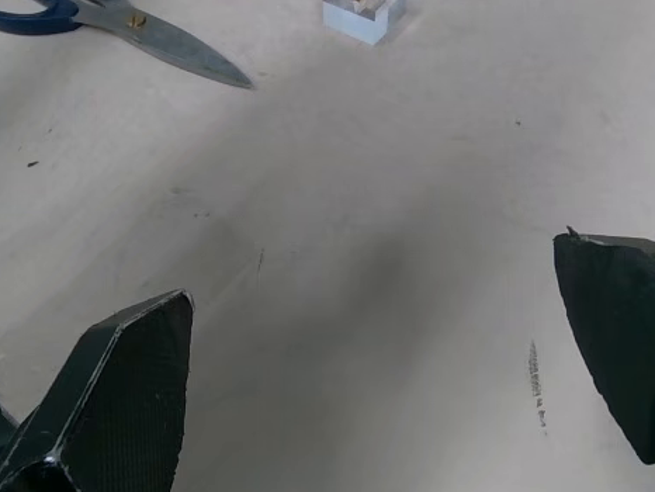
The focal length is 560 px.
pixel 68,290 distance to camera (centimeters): 18.1
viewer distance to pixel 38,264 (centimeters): 18.5
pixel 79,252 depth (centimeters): 18.9
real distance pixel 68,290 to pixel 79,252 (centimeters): 1.5
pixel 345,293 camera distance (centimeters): 18.7
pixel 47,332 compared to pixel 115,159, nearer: pixel 47,332
